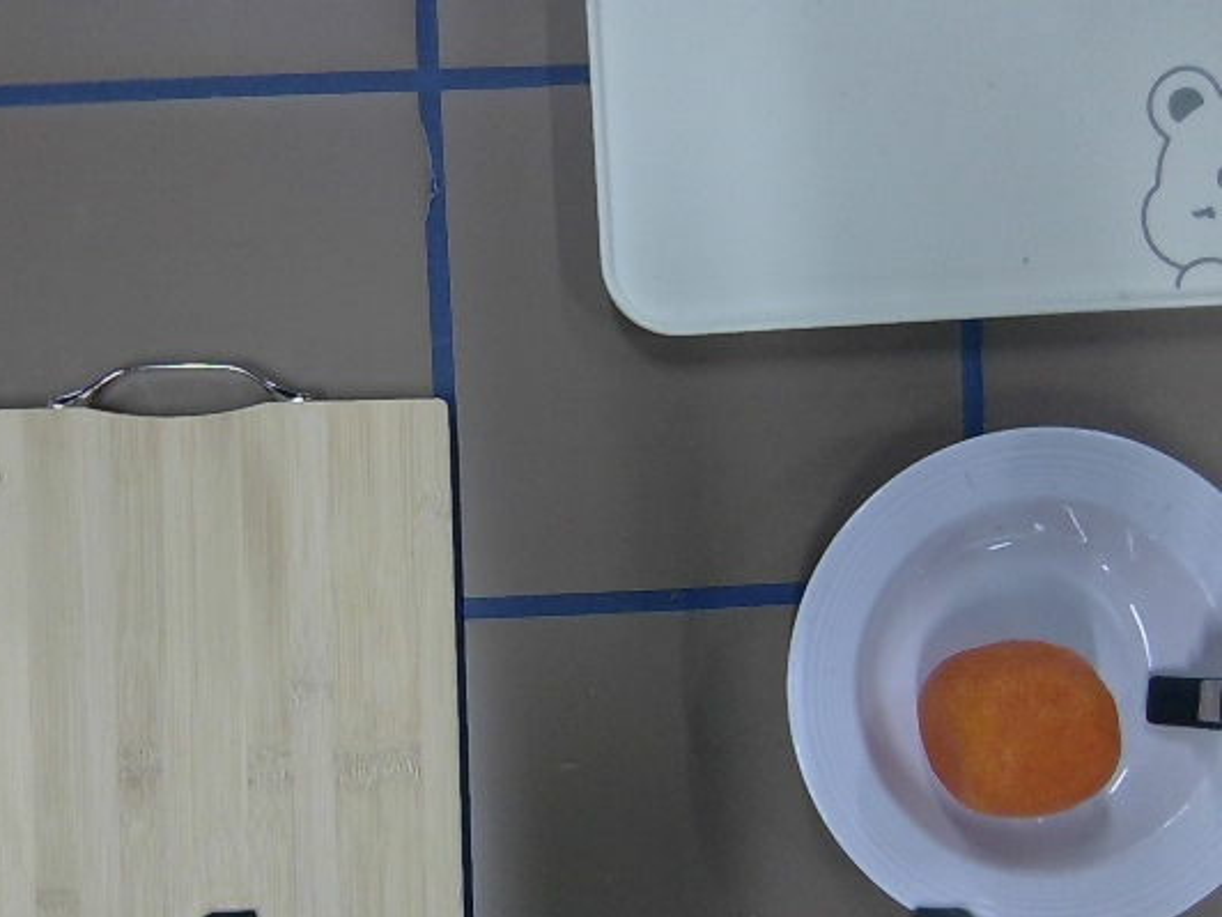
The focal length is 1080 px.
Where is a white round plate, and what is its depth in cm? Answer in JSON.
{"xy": [1071, 538], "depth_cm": 48.2}
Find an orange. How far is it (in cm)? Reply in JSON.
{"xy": [1021, 722], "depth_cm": 43.5}
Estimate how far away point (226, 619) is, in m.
0.47
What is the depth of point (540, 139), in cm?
46.9
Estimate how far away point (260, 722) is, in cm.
47.0
